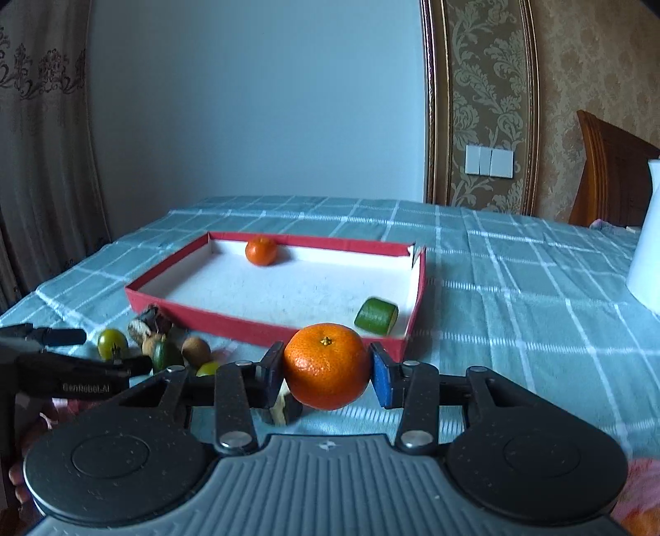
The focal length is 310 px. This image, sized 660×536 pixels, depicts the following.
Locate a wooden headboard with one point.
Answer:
(611, 173)

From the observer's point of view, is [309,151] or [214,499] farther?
[309,151]

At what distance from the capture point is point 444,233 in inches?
20.32

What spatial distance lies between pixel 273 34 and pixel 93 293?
89.8cm

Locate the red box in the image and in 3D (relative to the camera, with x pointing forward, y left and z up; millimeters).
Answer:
[231,320], at (260, 83, -39)

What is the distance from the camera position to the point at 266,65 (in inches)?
31.54

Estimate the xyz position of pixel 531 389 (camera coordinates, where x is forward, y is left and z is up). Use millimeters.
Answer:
(203, -170, -95)

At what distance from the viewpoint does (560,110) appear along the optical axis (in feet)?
2.459

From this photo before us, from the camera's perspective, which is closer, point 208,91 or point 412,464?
point 412,464

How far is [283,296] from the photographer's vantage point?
34.9 cm

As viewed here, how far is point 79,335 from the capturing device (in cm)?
24.2

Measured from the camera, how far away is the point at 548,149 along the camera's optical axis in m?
0.820

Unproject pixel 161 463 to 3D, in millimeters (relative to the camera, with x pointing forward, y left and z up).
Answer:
(44, 31, -36)

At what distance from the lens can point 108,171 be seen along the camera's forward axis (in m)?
0.948

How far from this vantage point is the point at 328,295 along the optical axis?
0.349 metres

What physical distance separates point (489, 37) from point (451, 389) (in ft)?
3.461

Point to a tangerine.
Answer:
[327, 365]

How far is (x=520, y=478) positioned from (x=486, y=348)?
9.68 inches

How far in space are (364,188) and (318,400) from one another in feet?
3.008

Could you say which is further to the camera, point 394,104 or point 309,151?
point 309,151

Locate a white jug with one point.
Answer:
(646, 239)
